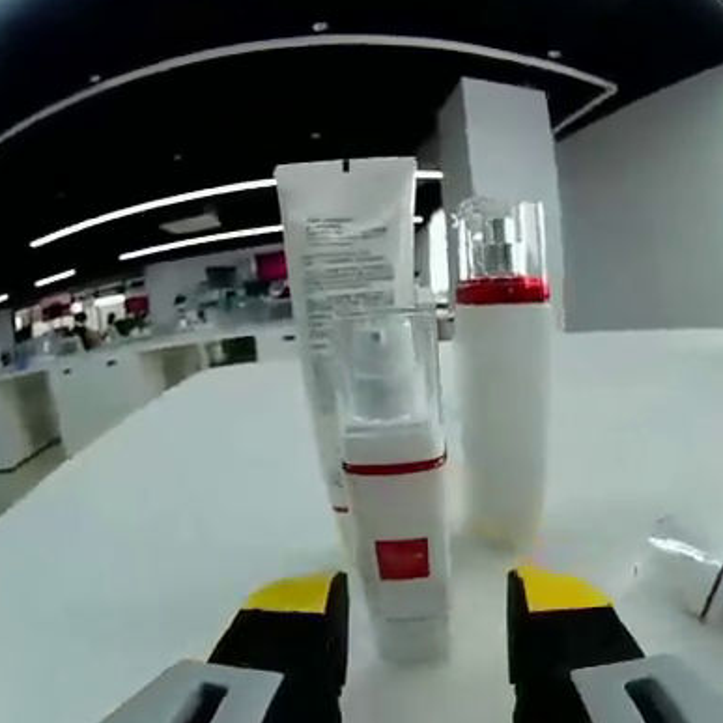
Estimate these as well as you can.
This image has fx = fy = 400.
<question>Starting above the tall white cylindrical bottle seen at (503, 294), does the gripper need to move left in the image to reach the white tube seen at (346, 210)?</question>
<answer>yes</answer>
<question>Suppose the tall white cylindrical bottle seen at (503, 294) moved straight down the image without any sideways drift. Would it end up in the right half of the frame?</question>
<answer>yes</answer>
